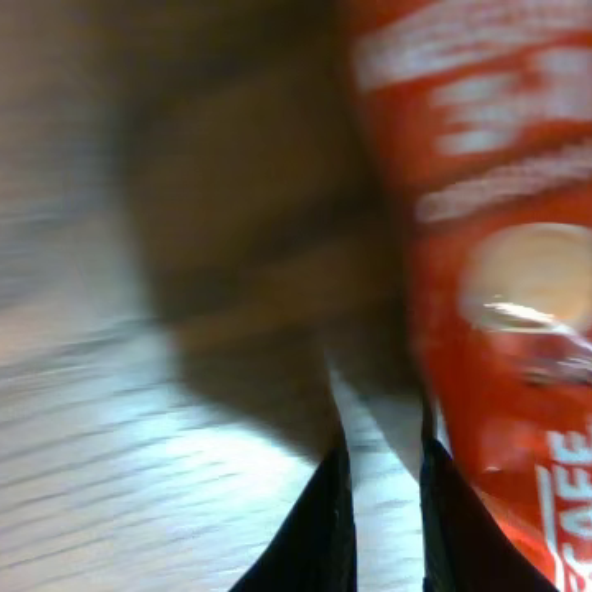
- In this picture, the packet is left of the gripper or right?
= right
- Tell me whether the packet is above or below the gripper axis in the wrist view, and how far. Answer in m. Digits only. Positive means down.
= -0.068
